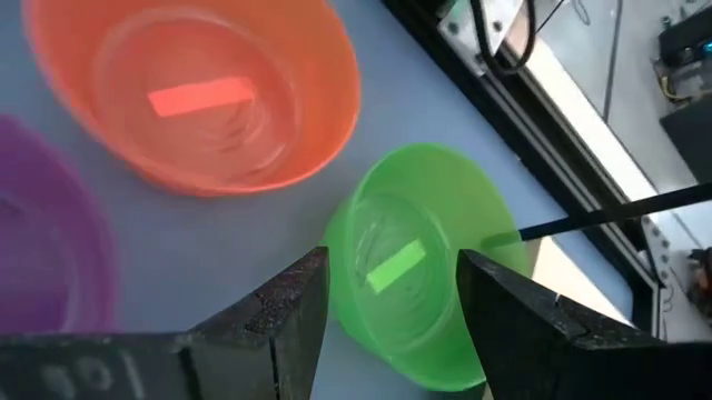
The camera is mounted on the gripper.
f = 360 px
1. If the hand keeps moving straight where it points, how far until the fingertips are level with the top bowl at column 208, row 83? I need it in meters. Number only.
0.095
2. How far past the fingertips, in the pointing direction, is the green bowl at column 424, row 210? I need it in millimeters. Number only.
115
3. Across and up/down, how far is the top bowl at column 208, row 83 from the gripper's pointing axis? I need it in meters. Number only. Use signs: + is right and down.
[-0.087, -0.048]
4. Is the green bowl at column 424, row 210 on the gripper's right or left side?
right
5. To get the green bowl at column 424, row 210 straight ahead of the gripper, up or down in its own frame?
down
